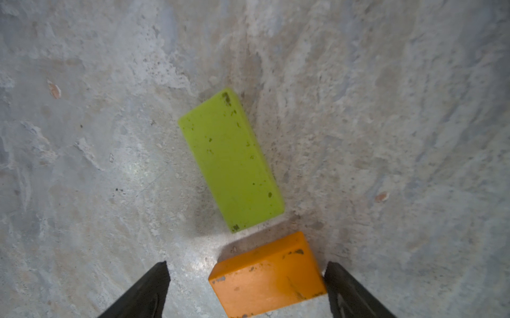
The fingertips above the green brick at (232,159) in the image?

No.

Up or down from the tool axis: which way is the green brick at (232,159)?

Up.

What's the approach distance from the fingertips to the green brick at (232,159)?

17 mm.

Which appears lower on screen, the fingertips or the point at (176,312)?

The point at (176,312).

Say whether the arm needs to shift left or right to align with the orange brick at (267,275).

Right.

